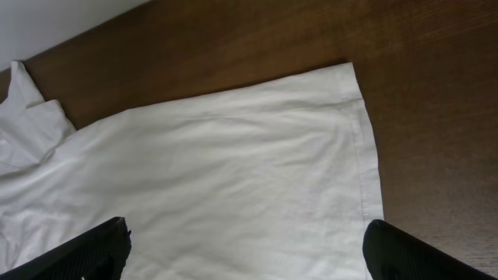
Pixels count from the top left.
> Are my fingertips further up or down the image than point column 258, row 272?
The fingertips are further up in the image.
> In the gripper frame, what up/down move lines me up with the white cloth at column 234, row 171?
Move the gripper 0.091 m down.
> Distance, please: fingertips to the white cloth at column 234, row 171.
That's about 0.210 m.
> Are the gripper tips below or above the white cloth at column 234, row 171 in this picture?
The gripper tips appear below the white cloth at column 234, row 171 in the picture.
